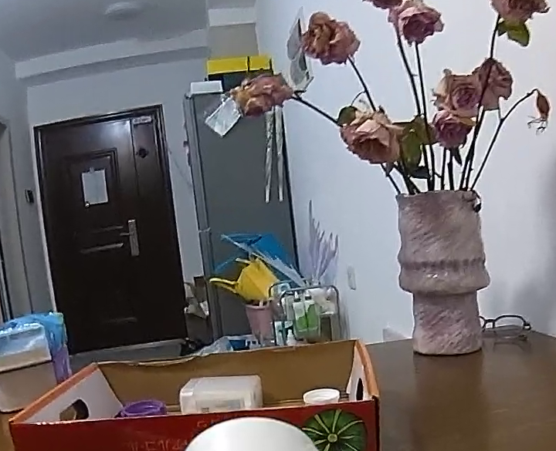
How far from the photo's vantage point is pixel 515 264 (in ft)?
3.236

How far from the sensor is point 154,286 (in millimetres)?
5092

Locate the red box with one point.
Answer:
(191, 443)

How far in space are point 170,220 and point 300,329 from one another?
3.026 m

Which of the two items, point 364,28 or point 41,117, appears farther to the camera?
point 41,117

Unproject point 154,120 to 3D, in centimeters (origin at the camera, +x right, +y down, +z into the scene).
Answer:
(-110.2, -98.2, 511.2)

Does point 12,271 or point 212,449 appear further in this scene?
point 12,271

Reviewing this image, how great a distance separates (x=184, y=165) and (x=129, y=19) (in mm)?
1436

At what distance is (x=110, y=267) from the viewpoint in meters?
5.029

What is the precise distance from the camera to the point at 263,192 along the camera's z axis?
344.9cm

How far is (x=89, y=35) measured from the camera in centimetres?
448.9

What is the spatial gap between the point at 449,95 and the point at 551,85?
239 mm

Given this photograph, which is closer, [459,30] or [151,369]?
[151,369]

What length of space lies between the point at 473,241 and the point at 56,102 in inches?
192.78

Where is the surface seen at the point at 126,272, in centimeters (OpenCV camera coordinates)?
(-136.1, 39.9, 505.4)

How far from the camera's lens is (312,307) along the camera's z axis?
231.4 centimetres

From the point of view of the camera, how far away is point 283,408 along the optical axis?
438mm

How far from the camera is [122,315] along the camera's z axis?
504.3 cm
